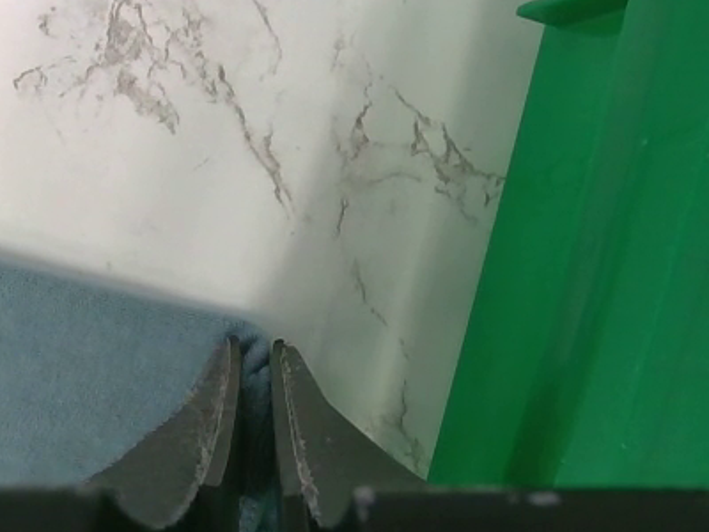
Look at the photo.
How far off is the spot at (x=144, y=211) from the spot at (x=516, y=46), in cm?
Somewhere around 8.9 centimeters.

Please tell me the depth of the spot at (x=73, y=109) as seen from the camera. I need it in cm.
Around 13.4 centimeters.

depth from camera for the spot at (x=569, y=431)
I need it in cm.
I'd say 10.4 centimeters.

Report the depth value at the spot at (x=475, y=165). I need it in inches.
I'd say 6.3 inches.

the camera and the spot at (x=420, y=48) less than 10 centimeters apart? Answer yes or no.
No.

